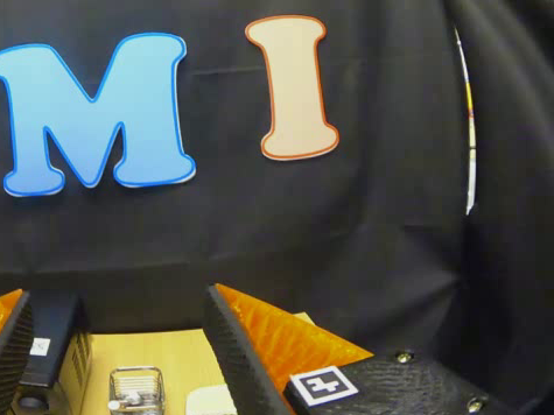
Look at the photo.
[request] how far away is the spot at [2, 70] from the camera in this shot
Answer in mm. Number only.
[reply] 426
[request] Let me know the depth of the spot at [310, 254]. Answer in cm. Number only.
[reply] 73.2
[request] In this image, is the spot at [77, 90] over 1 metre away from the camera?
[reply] No
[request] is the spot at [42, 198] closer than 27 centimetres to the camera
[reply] No
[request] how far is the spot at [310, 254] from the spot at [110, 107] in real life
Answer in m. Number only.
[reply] 0.480
